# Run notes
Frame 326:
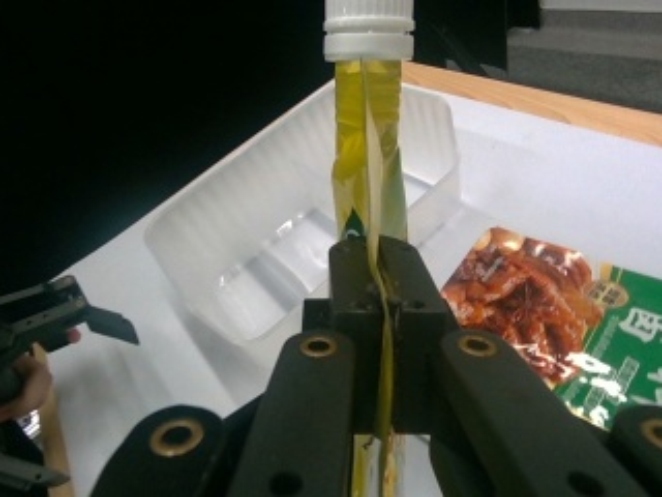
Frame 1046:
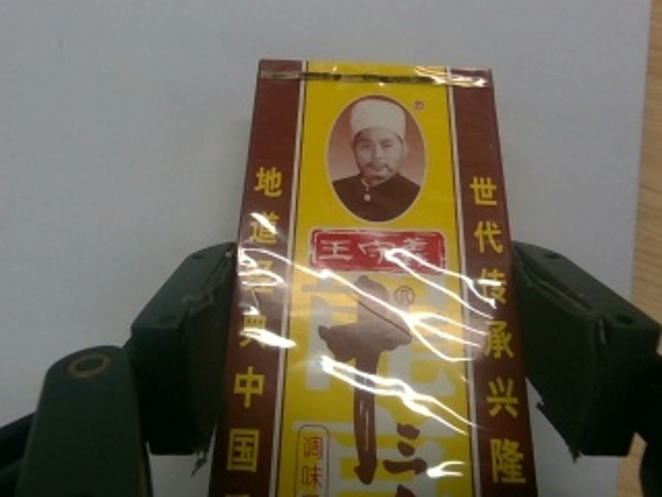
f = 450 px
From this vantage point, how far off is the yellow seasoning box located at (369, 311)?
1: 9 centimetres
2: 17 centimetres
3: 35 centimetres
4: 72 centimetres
1
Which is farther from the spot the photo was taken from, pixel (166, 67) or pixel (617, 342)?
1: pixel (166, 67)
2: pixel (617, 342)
1
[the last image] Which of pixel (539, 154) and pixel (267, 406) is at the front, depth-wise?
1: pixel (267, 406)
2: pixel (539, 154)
1
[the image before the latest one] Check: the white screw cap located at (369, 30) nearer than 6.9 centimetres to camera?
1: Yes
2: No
2
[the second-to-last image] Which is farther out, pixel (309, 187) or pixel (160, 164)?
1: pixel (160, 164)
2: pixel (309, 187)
1
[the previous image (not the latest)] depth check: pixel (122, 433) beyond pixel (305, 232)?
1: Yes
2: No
2
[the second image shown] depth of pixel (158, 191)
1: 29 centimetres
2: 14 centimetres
2
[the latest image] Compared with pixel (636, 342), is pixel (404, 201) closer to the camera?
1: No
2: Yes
1
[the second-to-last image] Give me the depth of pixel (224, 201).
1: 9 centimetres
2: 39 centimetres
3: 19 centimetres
2
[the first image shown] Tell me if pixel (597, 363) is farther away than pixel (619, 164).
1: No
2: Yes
1
